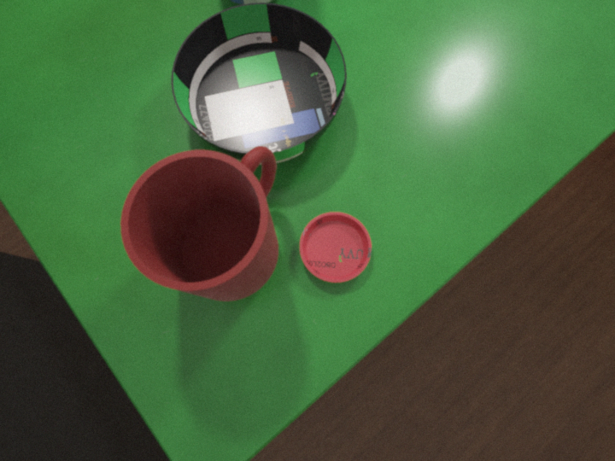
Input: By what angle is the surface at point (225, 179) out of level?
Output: Approximately 90°.
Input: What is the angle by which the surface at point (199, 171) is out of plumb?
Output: Approximately 0°.
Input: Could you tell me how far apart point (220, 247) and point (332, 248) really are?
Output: Approximately 9 centimetres.
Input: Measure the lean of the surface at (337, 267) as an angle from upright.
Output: Approximately 90°.
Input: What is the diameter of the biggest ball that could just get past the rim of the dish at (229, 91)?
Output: Approximately 13 centimetres.
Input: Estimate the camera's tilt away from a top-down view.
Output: Approximately 15°.
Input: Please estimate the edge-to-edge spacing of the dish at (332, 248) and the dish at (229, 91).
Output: Approximately 5 centimetres.
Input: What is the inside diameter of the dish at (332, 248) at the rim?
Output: Approximately 5 centimetres.
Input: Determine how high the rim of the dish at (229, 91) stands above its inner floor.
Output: Approximately 3 centimetres.
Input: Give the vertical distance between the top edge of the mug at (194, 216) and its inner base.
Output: Approximately 9 centimetres.
